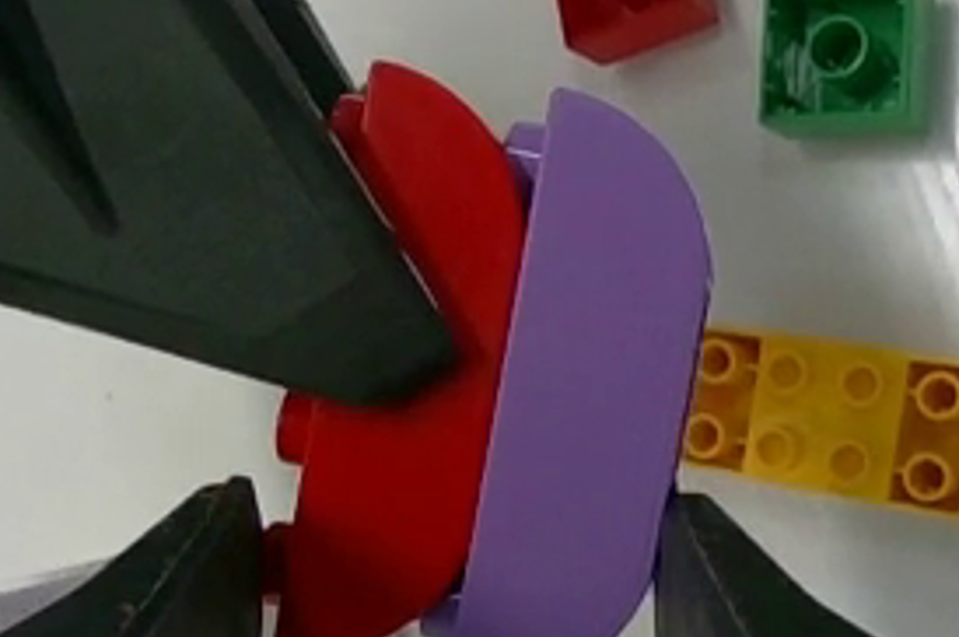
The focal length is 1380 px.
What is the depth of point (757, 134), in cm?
31.3
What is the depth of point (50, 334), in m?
0.429
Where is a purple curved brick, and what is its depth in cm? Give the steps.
Pixel: (614, 295)
Endpoints: (502, 389), (681, 421)
Size in the image = √((681 - 502)² + (421 - 389)²) = 182 px
Real size ≈ 1.8 cm
Depth = focal length · real size / size in the image = 1380 · 1.8 / 182 = 13.6 cm
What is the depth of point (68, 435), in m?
0.422
